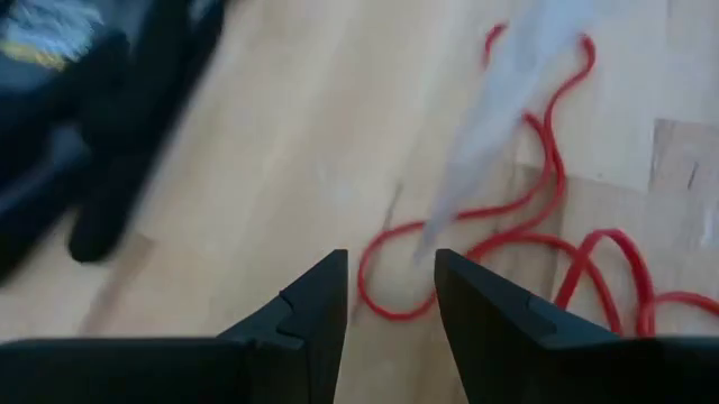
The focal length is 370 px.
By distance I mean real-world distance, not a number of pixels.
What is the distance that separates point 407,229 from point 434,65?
2.88 inches

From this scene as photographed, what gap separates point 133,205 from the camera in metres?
0.144

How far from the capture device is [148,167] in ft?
0.486

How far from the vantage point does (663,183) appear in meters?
0.121

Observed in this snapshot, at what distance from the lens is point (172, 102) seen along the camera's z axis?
0.156m

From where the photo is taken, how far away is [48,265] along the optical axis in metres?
0.142

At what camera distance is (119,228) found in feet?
0.457

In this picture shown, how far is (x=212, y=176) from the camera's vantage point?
0.147 m

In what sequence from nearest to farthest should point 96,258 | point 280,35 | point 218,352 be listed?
point 218,352 < point 96,258 < point 280,35

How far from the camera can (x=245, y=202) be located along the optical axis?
140 millimetres

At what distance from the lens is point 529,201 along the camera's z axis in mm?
125

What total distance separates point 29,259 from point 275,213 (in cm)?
10.1

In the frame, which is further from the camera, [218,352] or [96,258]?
[96,258]

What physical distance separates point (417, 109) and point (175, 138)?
104mm

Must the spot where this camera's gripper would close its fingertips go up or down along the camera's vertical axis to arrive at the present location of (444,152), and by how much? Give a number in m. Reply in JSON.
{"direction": "up", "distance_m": 0.039}

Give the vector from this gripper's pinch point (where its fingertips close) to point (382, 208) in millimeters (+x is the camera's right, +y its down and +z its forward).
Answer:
(-3, -18, 22)

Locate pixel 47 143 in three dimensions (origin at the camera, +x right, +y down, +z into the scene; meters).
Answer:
(-0.130, -0.026, 0.149)

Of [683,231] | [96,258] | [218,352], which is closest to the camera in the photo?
[218,352]

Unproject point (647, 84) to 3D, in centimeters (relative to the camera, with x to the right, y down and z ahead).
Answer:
(10.7, -4.5, 13.5)

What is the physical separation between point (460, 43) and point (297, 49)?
0.238 ft

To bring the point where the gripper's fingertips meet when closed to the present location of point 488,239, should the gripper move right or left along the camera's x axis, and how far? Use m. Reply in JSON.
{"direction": "right", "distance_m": 0.032}

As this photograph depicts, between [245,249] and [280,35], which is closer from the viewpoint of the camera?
[245,249]

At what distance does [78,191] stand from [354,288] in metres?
0.121

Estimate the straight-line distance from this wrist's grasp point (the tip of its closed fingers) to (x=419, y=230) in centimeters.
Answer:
2.2

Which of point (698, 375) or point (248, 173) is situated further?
point (248, 173)

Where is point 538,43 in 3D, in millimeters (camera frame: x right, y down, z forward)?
(73, -67, 149)

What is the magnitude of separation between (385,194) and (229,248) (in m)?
0.061
